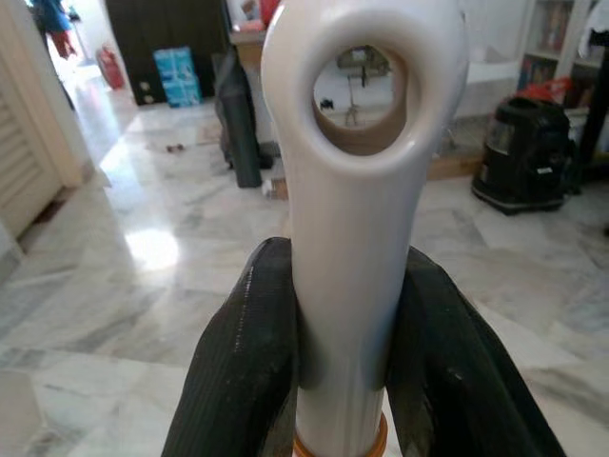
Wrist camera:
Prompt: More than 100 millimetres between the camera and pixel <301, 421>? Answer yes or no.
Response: no

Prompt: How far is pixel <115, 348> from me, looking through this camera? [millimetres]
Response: 1047 millimetres

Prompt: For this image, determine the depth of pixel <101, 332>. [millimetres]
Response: 1103 millimetres

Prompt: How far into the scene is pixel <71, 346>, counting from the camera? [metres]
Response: 1.069 metres

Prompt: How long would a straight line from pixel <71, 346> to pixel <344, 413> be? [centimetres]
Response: 122.4 centimetres

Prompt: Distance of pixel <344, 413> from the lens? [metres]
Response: 0.083 metres

